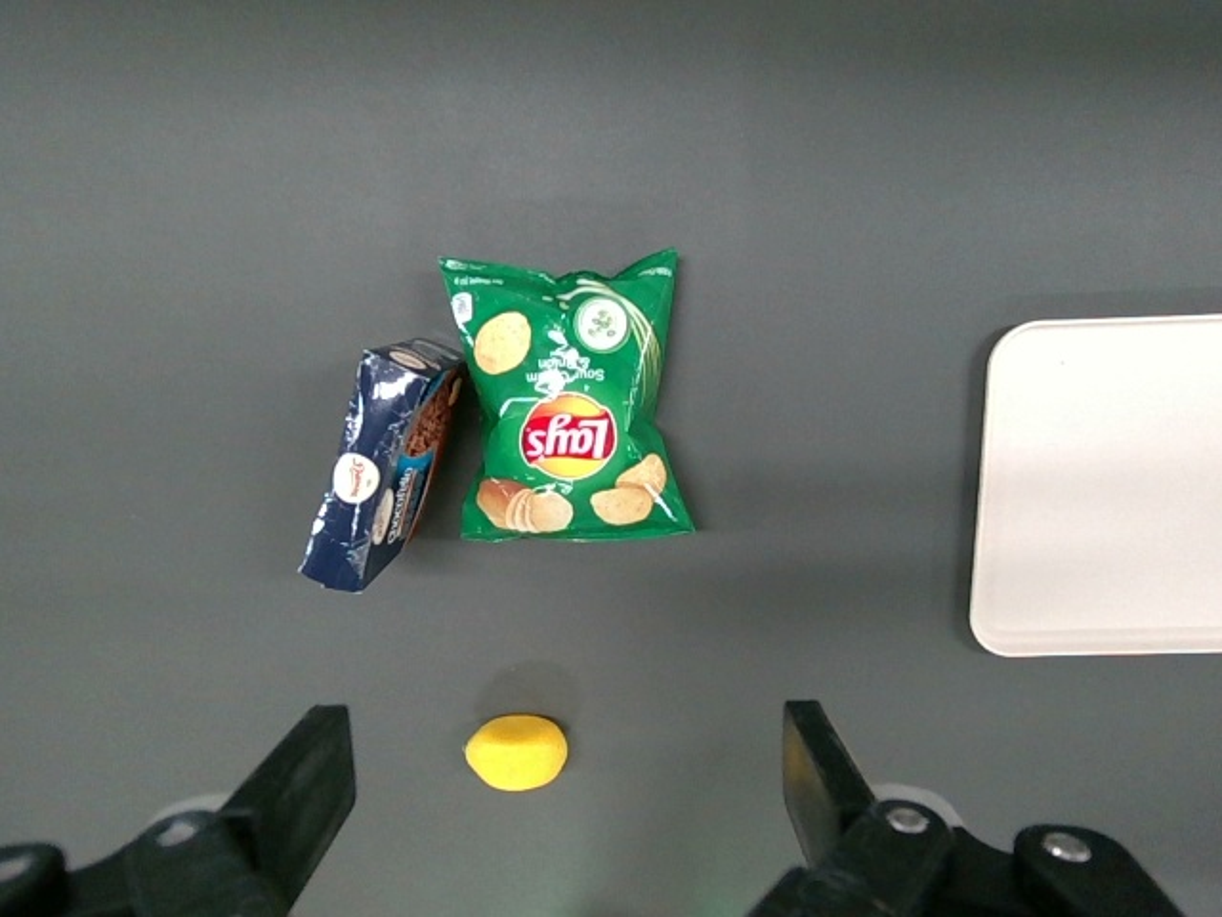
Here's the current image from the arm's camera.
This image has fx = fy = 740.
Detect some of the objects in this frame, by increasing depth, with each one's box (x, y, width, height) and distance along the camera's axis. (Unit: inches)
- dark blue snack box: [300, 338, 166, 254]; 17.3 in
- green chip bag: [439, 250, 254, 291]; 19.1 in
- white tray: [970, 315, 252, 340]; 22.1 in
- yellow lemon: [464, 714, 103, 77]; 22.5 in

